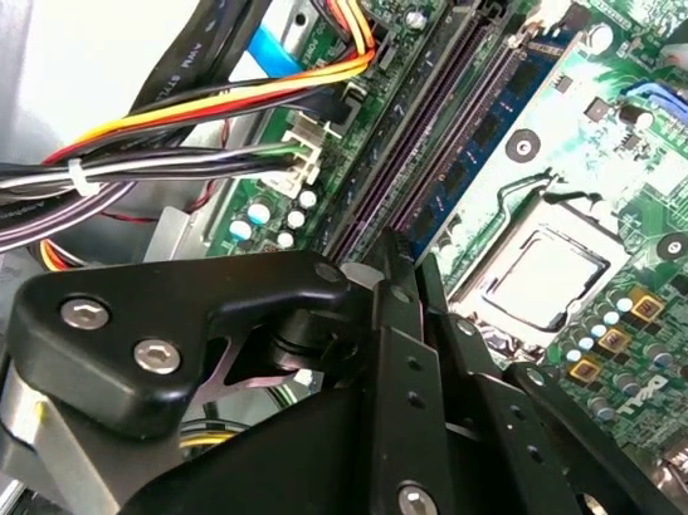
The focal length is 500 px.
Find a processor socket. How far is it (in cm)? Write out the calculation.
Position in the image: (543, 270)
Edges: (498, 328), (588, 218)
Size in pixels = √((588 - 498)² + (328 - 218)²) = 142 px
True size ≈ 5.4 cm
Distance = focal length · true size / size in pixels = 500 · 5.4 / 142 = 19.0 cm
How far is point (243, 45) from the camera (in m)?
0.117
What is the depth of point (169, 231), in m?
0.195
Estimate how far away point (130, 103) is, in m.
0.180
